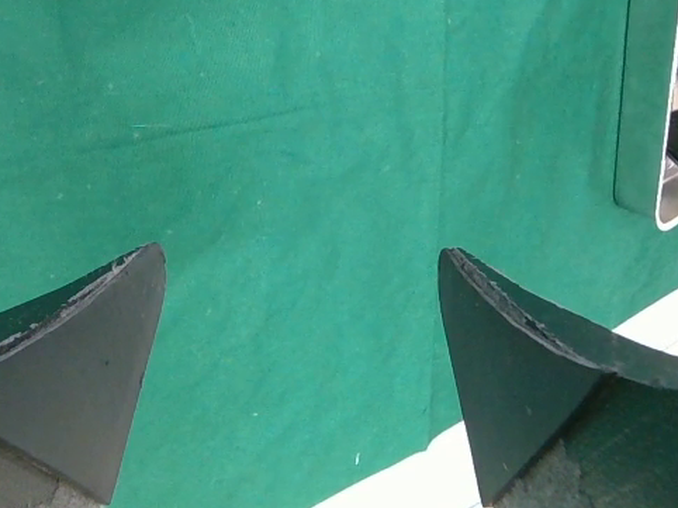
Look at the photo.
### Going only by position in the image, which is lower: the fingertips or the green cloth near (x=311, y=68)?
the fingertips

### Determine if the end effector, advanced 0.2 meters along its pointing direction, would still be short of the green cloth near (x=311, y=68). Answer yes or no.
no

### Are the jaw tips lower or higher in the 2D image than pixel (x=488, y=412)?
higher

